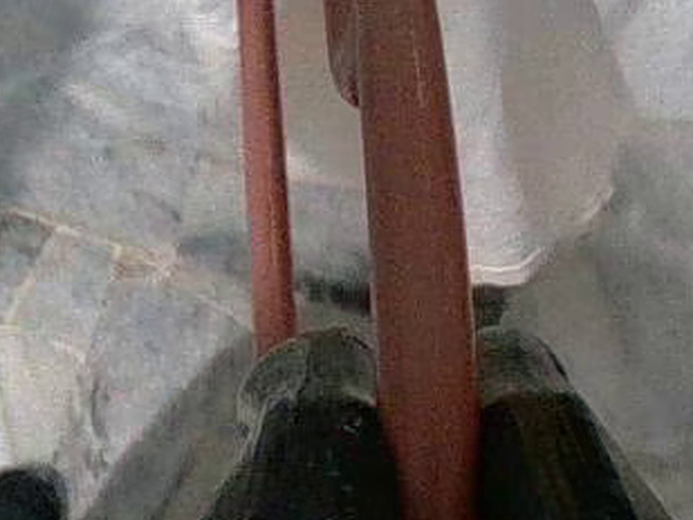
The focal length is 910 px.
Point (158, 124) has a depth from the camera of 756 mm.
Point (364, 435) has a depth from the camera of 70 mm.
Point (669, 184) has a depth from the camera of 670 mm.
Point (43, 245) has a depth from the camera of 734 mm.
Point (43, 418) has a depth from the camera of 682 mm.
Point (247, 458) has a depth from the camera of 70 mm.
